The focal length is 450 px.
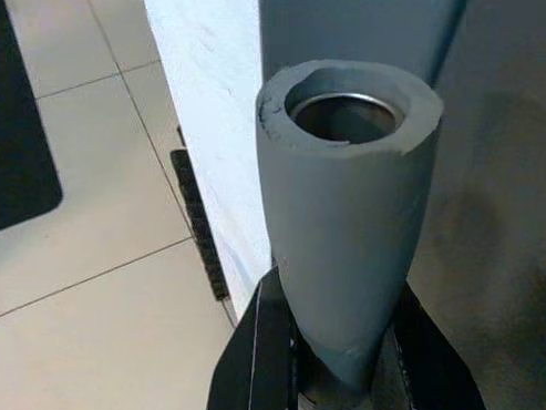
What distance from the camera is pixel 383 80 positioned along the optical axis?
6.5 cm

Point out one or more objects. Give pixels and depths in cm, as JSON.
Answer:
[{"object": "grey foam grip", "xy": [346, 233], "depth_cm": 5.8}]

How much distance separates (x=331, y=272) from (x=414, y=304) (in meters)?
0.023

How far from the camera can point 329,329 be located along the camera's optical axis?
0.069m

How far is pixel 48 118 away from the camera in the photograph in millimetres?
1109

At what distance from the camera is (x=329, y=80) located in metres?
0.066

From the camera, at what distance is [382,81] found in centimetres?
6.5

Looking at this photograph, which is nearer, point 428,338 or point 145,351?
point 428,338

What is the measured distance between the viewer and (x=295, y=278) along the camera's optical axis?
66mm

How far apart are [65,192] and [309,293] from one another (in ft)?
3.376

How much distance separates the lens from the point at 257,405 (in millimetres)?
63

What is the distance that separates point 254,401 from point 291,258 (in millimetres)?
21

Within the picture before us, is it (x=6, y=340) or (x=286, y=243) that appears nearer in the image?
(x=286, y=243)

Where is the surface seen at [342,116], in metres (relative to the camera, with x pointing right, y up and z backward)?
(0.011, 0.013, -0.068)

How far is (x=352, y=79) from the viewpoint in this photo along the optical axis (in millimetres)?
66

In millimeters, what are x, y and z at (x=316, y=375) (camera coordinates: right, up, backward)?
(8, -30, -79)

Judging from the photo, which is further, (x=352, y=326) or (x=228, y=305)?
(x=228, y=305)

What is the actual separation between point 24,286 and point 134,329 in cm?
23.8
